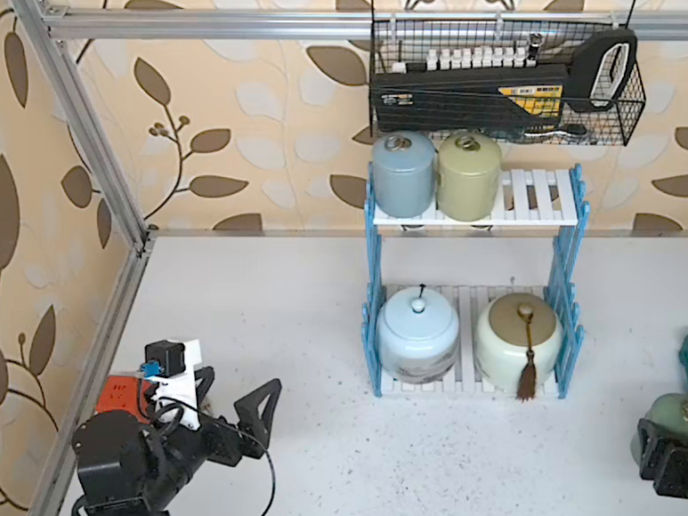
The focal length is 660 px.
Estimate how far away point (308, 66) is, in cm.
100.3
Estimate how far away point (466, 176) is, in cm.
80.8
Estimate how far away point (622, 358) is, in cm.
105.5
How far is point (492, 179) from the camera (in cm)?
82.2
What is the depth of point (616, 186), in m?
1.18
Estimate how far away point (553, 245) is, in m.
1.03
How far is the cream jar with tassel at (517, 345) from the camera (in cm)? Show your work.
Actual size ≈ 16.1 cm
Endpoints: (517, 291), (517, 399)
Size in the image = 399 - 291 = 108 px
Distance from the camera = focal length * actual size / size in the image = 660 * 16.1 / 108 = 98.4 cm
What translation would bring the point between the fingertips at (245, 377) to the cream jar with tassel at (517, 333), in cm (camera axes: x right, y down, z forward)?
34.6, -4.3, 17.3
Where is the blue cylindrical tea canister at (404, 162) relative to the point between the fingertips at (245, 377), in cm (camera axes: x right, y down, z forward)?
18.5, -26.1, 4.8
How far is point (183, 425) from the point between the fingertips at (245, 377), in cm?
11.0
